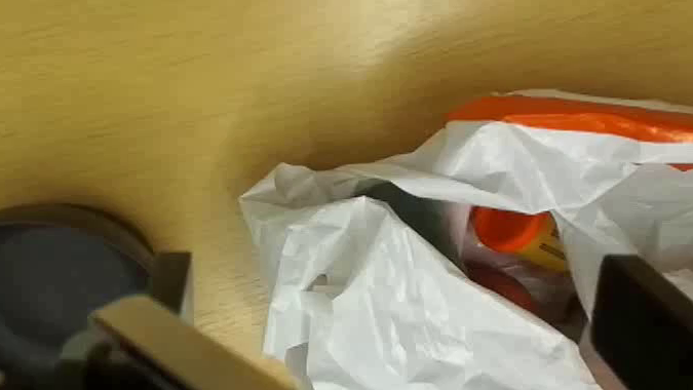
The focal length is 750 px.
Estimate how far from the lens the bag at x=417, y=314 is. (in centimetres) Answer in a sentence.
=> The estimated depth of the bag at x=417, y=314 from the camera is 38.8cm.
distance from camera to the spot at pixel x=512, y=202, in centimetres? Answer in a sentence.
=> The spot at pixel x=512, y=202 lies at roughly 37.9cm from the camera.
I want to know how far the bag at x=417, y=314 is from the spot at pixel x=244, y=350. (in centimetres) Answer in a sentence.
=> The actual distance between the bag at x=417, y=314 and the spot at pixel x=244, y=350 is close to 17.7cm.
